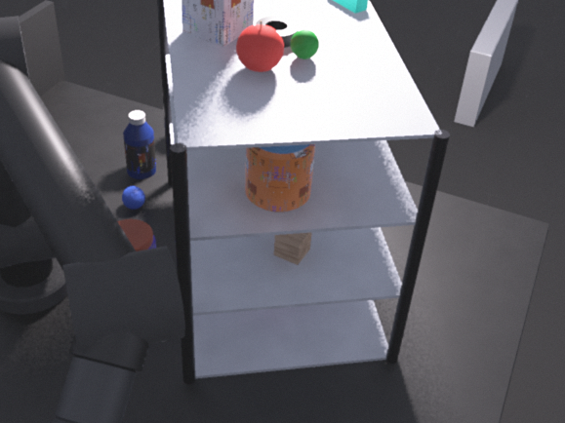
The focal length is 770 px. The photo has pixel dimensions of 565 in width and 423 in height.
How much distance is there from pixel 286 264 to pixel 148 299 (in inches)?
13.62

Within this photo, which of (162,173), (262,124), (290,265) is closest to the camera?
(262,124)

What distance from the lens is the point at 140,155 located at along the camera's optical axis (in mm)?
1482

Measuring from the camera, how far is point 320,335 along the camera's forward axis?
1.230 m

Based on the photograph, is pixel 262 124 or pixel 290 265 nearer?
pixel 262 124

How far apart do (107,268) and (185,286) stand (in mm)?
184

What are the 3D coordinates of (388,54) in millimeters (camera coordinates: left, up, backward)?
(-149, 220, -1073)

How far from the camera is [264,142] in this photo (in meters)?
0.896

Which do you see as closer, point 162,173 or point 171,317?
point 171,317

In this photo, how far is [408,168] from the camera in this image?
104.51 inches

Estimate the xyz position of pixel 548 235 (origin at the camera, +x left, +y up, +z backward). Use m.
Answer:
(-0.842, -0.076, -2.421)

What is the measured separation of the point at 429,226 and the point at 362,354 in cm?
35.2

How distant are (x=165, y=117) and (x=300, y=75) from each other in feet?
1.502

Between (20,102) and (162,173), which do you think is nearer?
(20,102)

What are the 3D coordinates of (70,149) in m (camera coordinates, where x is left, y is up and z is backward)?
(0.266, 0.078, -0.966)

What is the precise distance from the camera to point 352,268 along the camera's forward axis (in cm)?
114.9

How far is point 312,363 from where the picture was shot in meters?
1.188

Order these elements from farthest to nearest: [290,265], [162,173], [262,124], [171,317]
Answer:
[162,173] → [290,265] → [262,124] → [171,317]

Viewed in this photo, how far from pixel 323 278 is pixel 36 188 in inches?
17.01

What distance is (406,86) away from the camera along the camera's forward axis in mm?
1009

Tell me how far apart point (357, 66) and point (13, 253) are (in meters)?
0.589

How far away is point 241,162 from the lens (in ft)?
3.610

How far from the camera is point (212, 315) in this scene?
1.252 meters
